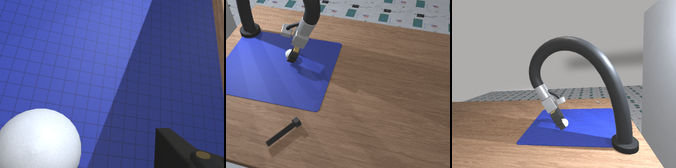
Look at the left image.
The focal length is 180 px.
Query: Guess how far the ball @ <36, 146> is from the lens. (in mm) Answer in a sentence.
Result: The ball @ <36, 146> is at a depth of 73 millimetres.
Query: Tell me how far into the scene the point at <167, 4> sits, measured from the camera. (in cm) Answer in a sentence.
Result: The estimated depth of the point at <167, 4> from the camera is 18.2 centimetres.
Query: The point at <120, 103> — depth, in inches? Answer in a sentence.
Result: The distance from the camera to the point at <120, 103> is 5.3 inches.
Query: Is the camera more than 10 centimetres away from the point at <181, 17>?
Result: yes
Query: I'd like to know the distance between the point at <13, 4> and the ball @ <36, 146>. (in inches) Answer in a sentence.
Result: The real-world distance between the point at <13, 4> and the ball @ <36, 146> is approximately 4.7 inches.
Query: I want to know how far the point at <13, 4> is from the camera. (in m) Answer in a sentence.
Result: The distance between the lens and the point at <13, 4> is 0.138 metres.
